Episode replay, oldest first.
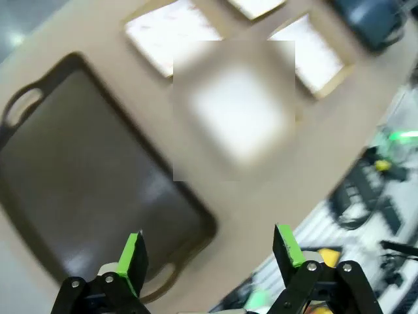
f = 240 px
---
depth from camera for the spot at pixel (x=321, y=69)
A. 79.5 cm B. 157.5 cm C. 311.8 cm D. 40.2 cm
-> D
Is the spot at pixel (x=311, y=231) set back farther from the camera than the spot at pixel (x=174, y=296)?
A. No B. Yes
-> B
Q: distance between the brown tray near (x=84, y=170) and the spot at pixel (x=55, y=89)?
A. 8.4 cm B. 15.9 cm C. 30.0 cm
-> B
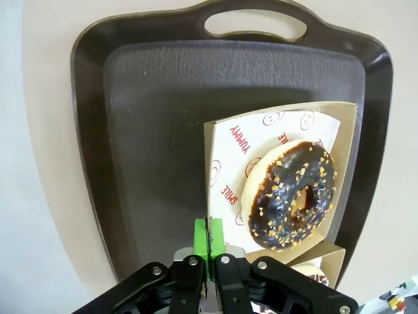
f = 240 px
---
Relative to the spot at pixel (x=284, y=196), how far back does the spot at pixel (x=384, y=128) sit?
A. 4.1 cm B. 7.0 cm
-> A
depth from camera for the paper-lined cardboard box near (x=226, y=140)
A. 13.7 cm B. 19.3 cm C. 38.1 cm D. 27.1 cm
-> A
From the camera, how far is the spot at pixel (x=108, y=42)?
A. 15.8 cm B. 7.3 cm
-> A
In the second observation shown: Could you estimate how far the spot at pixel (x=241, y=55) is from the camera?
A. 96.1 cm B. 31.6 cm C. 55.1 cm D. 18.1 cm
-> D
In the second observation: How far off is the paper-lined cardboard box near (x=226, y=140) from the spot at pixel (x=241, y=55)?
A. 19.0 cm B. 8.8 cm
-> B
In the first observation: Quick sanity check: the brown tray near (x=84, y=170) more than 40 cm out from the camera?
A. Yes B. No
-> B
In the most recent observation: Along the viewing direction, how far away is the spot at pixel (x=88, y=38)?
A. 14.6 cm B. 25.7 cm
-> A
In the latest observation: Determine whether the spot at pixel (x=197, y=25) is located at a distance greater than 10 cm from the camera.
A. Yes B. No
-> A
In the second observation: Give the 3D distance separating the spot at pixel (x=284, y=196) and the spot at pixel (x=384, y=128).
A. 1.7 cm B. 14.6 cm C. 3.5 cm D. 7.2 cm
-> B
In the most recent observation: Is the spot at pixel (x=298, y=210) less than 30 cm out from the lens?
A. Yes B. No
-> A
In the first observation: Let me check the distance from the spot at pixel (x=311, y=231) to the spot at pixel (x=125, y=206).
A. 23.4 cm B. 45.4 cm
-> B
